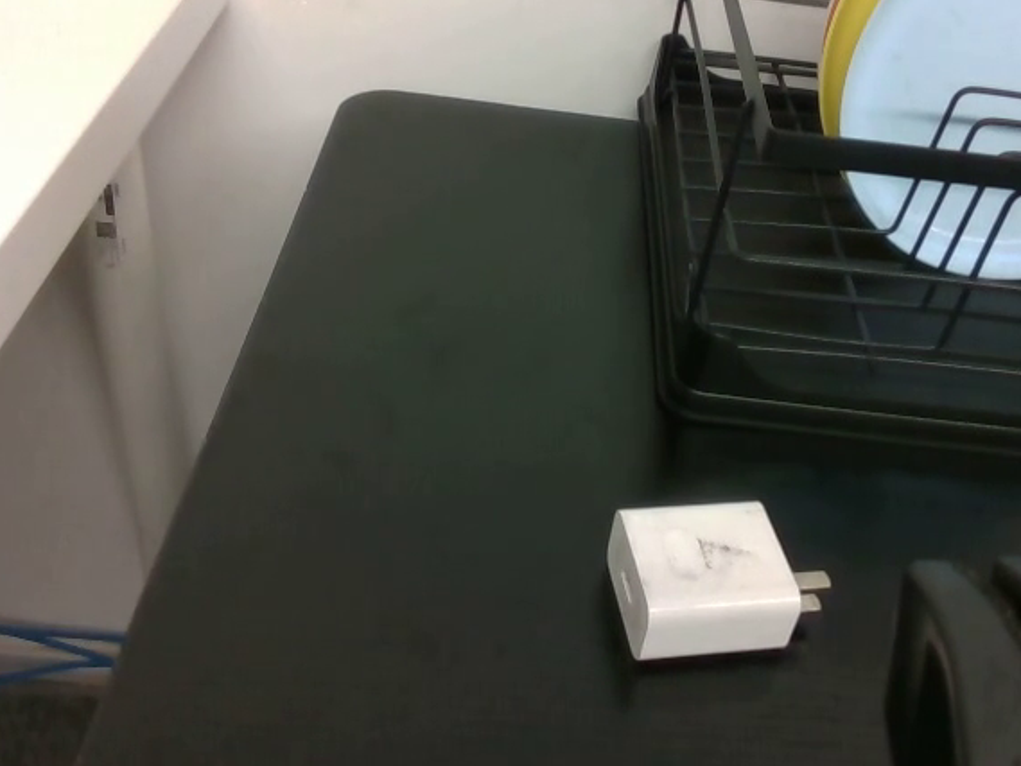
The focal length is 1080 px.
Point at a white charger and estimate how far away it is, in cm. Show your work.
Position in the image: (704, 580)
Edge pixels: (613, 587), (791, 571)
Apparent size = sqrt((791 - 613)**2 + (587 - 571)**2) = 179 px
Physical size ~ 6.1 cm
Distance = focal length * physical size / apparent size = 1080 * 6.1 / 179 = 36.8 cm
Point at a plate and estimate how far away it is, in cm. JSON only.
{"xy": [996, 99], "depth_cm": 50.5}
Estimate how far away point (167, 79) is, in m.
0.601
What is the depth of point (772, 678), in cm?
36.4
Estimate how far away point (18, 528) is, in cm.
90.0
